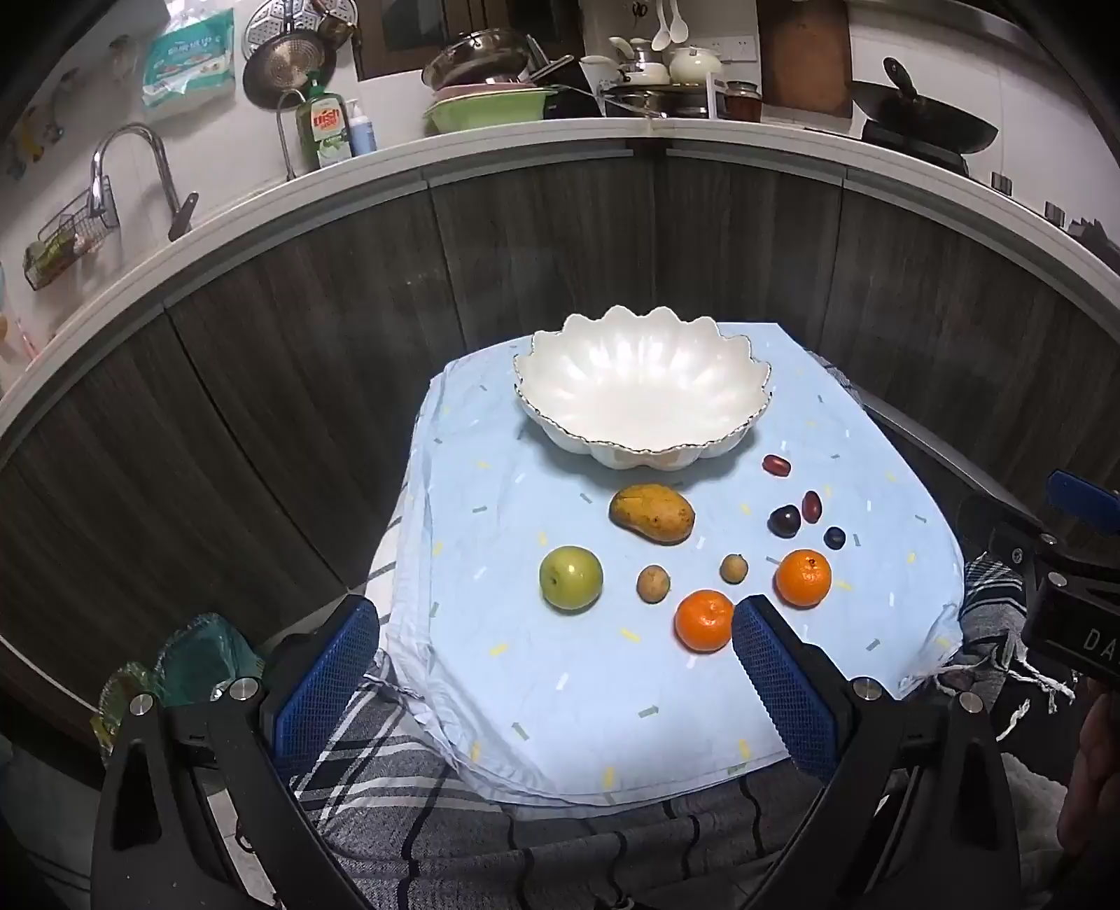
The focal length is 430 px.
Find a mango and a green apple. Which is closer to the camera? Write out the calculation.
Mango: at (651, 514), depth ~ 34.9 cm
Green apple: at (570, 579), depth ~ 30.1 cm
Depths: 30.1 < 34.9
Answer: green apple
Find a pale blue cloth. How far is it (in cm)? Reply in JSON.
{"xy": [561, 700], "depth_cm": 27.2}
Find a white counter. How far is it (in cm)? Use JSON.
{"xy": [490, 140], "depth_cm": 46.2}
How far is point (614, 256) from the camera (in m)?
0.74
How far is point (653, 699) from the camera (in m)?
0.26
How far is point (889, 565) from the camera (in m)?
0.30
